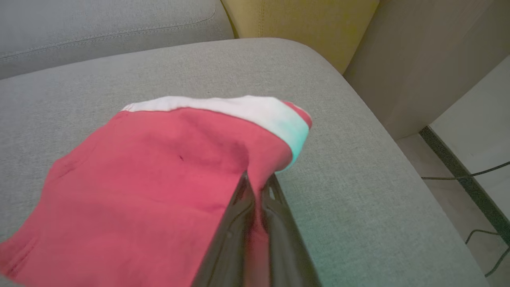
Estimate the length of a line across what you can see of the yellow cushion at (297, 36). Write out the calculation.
Real size ~ 30.7 cm
Endpoints: (236, 36), (361, 36)
Size in pixels = 361 - 236 = 125 px
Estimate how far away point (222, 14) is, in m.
0.435
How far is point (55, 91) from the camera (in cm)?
22.6
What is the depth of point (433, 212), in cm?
17.9
